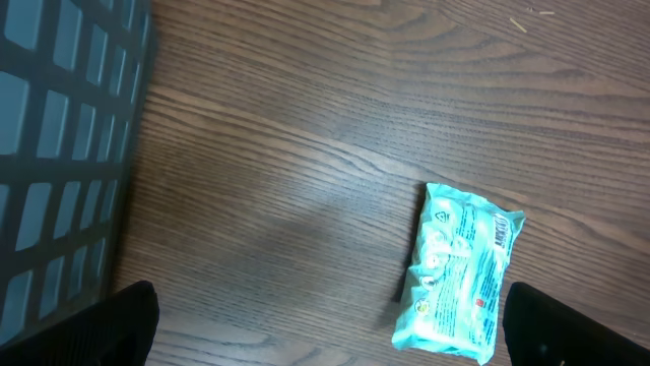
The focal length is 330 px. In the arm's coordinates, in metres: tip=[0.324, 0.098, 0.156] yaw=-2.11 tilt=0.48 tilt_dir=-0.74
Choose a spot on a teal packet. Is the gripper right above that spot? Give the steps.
Teal packet: at (468, 233)
Where the gripper would land: (302, 229)
Error right in the image ≈ 0.125 m
Error up in the image ≈ -0.001 m
Image right, in the arm's axes = (cos(yaw), sin(yaw)) = (cos(-2.11), sin(-2.11)) = (-0.513, -0.858)
Image up, in the arm's axes = (-sin(yaw), cos(yaw)) = (0.858, -0.513)
Move = error right * image right + error up * image up = 0.125 * (-0.513, -0.858) + (-0.001) * (0.858, -0.513) = (-0.065, -0.107) m
Goal = tip + move = (0.324, 0.098) + (-0.065, -0.107) = (0.259, -0.009) m
Distance to move = sqrt((-0.065)^2 + (-0.107)^2) = 0.125 m
Lined up (within 0.02 m)? 0.125 >= 0.02, so no
